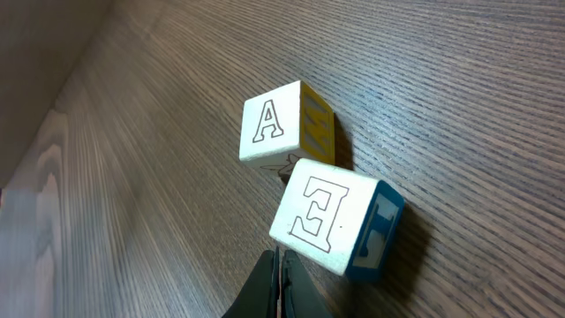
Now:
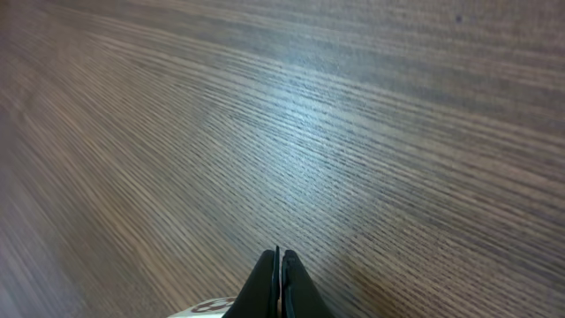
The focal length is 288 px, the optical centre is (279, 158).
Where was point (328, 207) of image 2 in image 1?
[402, 31]
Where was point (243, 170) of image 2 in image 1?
[325, 24]
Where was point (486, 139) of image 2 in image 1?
out of view
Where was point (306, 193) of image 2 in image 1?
[382, 26]
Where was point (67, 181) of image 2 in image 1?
[174, 70]
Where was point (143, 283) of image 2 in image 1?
[223, 127]
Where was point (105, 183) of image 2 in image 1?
[205, 63]
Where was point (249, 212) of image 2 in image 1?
[326, 53]
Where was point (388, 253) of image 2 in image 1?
[459, 55]
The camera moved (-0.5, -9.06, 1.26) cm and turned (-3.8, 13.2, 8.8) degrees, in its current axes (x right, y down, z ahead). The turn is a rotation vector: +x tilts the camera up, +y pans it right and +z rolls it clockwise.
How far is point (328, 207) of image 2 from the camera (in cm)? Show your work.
Match in image 1: (402, 31)
Lens distortion: small
With the camera's turn undone = (402, 31) rotated by (3.8, -13.2, -8.8) degrees = (311, 4)
Disparity in y = 4 - 207 = -203 px
Pixels from centre = 4 - 158 = -154 px
Depth = (focal length × move down - pixels from centre × move ahead) / disparity = (288 × (-9.06) - (-154) × 1.26) / (-203) = (-2609.28 - (-194.04)) / (-203) = -2415.24 / (-203) = 11.9 cm
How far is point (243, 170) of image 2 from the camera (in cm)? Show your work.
Match in image 1: (325, 24)
Lens distortion: small
With the camera's turn undone = (325, 24) rotated by (3.8, -13.2, -8.8) degrees = (236, 0)
Disparity in y = 0 - 170 = -170 px
Pixels from centre = 0 - 158 = -158 px
Depth = (focal length × move down - pixels from centre × move ahead) / disparity = (288 × (-9.06) - (-158) × 1.26) / (-170) = (-2609.28 - (-199.08)) / (-170) = -2410.2 / (-170) = 14.2 cm
